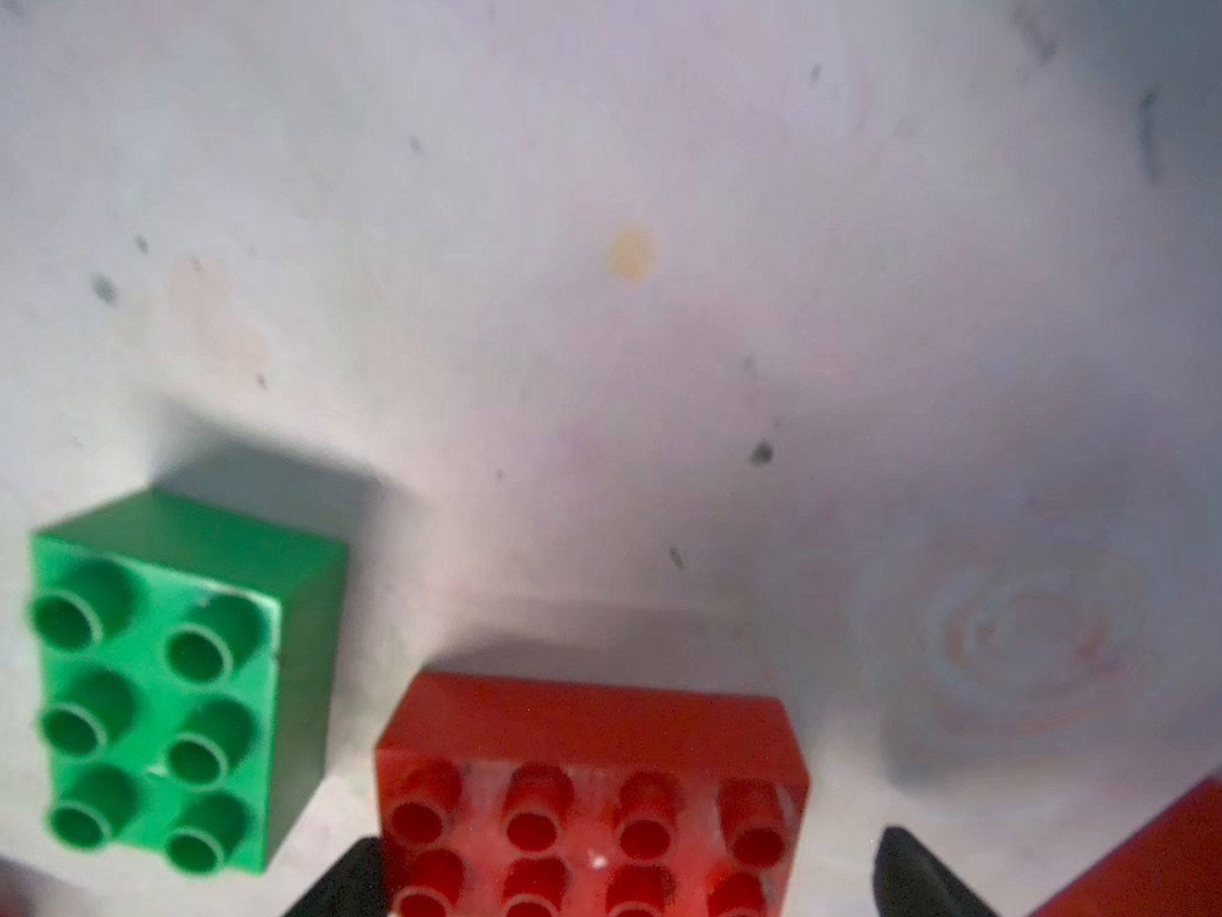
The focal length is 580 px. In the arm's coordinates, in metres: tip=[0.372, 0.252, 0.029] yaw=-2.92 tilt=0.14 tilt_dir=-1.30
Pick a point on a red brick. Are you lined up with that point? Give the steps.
Red brick: at (591, 824)
Spot straight below the gripper: (619, 857)
Error right in the image ≈ -0.004 m
Error up in the image ≈ 0.010 m
Image right, in the arm's axes = (cos(yaw), sin(yaw)) = (cos(-2.92), sin(-2.92)) = (-0.976, -0.220)
Image up, in the arm's axes = (-sin(yaw), cos(yaw)) = (0.220, -0.976)
Move = error right × image right + error up × image up = -0.004 × (-0.976, -0.220) + 0.010 × (0.220, -0.976) = (0.006, -0.009) m
Target = tip + move = (0.372, 0.252) + (0.006, -0.009) = (0.378, 0.243) m
Distance to move = √(0.006² + (-0.009)²) = 0.011 m
Lined up (within 0.02 m)? 0.011 < 0.02, so yes
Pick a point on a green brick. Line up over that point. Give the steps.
Green brick: at (179, 699)
Spot straight below the gripper: (619, 857)
Error right in the image ≈ -0.063 m
Error up in the image ≈ 0.031 m
Image right, in the arm's axes = (cos(yaw), sin(yaw)) = (cos(-2.92), sin(-2.92)) = (-0.976, -0.220)
Image up, in the arm's axes = (-sin(yaw), cos(yaw)) = (0.220, -0.976)
Move = error right × image right + error up × image up = -0.063 × (-0.976, -0.220) + 0.031 × (0.220, -0.976) = (0.068, -0.016) m
Target = tip + move = (0.372, 0.252) + (0.068, -0.016) = (0.440, 0.236) m
Distance to move = √(0.068² + (-0.016)²) = 0.070 m
Lined up before moving (within 0.02 m)? 0.070 ≥ 0.02, so no
